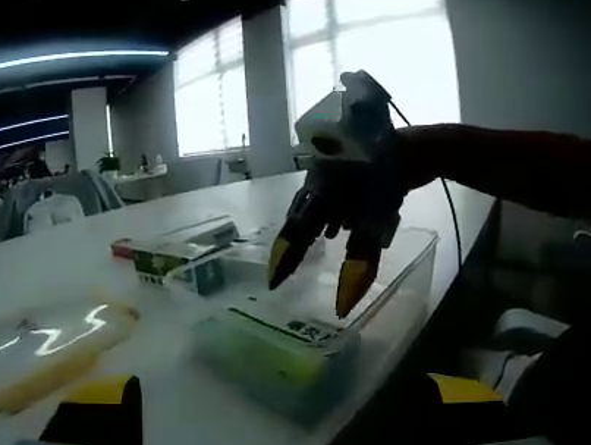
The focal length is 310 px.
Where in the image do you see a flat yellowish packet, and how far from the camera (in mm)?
(44, 356), 195 mm

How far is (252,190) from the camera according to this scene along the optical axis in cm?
118.6

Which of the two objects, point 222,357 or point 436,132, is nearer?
point 222,357

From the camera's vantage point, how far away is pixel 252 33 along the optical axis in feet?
9.955

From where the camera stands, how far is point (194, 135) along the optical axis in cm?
423.9

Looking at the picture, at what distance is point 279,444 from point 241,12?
3.982 metres

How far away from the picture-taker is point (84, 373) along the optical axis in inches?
7.88

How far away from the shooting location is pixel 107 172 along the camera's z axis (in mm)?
3437

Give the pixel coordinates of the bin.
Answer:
(402, 290)

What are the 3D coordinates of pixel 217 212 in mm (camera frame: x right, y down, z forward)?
(-211, -28, 826)

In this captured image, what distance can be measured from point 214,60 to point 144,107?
2098mm

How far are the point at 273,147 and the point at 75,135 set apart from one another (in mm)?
4003

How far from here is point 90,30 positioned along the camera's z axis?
9.058 ft

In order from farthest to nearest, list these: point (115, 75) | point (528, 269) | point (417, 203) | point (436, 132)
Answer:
point (115, 75) > point (528, 269) > point (417, 203) > point (436, 132)

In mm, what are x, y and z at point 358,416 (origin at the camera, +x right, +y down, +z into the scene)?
(42, 127, 173)

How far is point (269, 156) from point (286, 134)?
1.137 feet

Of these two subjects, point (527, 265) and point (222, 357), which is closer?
point (222, 357)

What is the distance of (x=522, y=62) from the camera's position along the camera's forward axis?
156.1 cm

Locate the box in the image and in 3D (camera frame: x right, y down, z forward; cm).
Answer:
(277, 348), at (-1.2, 8.4, 19.6)

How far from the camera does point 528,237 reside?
72.33 inches
